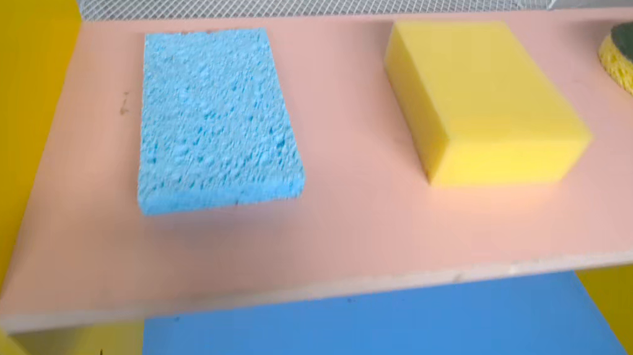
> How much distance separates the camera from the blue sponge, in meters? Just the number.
0.203
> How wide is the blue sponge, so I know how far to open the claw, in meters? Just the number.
0.072
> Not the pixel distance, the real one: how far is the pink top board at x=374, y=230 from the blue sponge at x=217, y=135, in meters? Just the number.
0.085
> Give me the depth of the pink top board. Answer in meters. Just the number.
0.188
